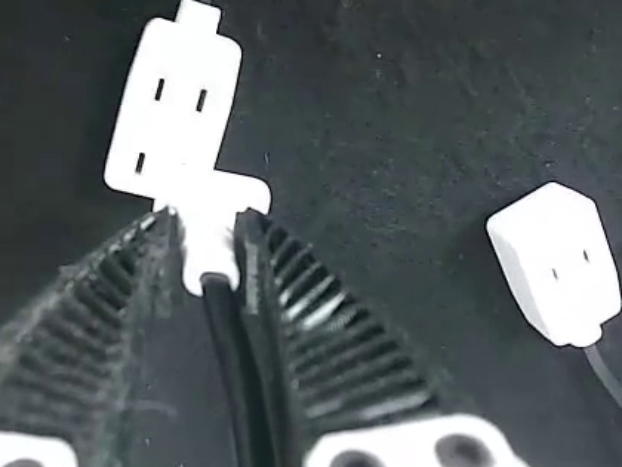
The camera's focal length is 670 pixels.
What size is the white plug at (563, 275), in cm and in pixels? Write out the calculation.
Physical span: about 5.7 cm
Opposite edges: (531, 193), (591, 343)
Apparent span = sqrt((591 - 531)^2 + (343 - 193)^2) = 162 px
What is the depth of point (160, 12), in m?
0.195
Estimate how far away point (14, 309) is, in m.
0.206
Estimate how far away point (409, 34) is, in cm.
20.9
